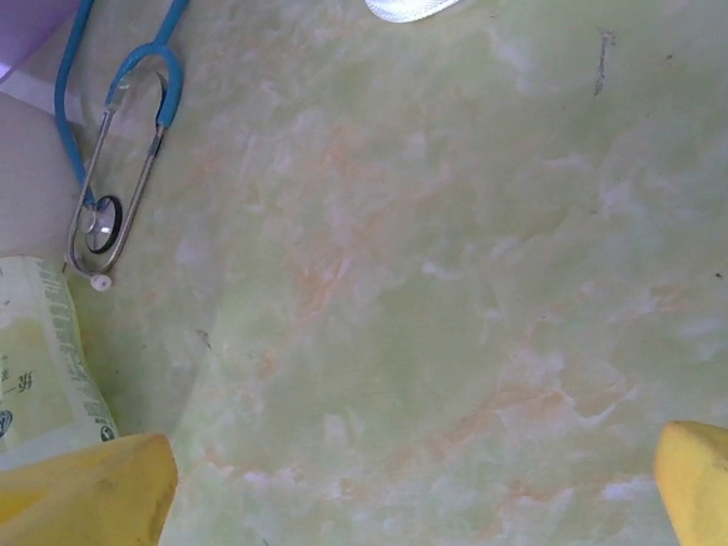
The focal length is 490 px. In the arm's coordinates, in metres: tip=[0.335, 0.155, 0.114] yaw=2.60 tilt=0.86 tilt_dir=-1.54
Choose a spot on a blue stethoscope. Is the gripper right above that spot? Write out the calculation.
Blue stethoscope: at (102, 222)
Where the gripper would land: (565, 419)
Offset right in the image ≈ -0.330 m
Offset up in the image ≈ 0.140 m
Image right, in the arm's axes = (cos(yaw), sin(yaw)) = (cos(2.60), sin(2.60)) = (-0.857, 0.516)
Image up, in the arm's axes = (-sin(yaw), cos(yaw)) = (-0.516, -0.857)
Move = offset right · image right + offset up · image up = -0.330 · (-0.857, 0.516) + 0.140 · (-0.516, -0.857) = (0.211, -0.290) m
New position = tip + move = (0.335, 0.155) + (0.211, -0.290) = (0.546, -0.135) m
Length of the move = √(0.211² + (-0.290)²) = 0.359 m
Lined up (within 0.02 m)? 0.359 ≥ 0.02, so no
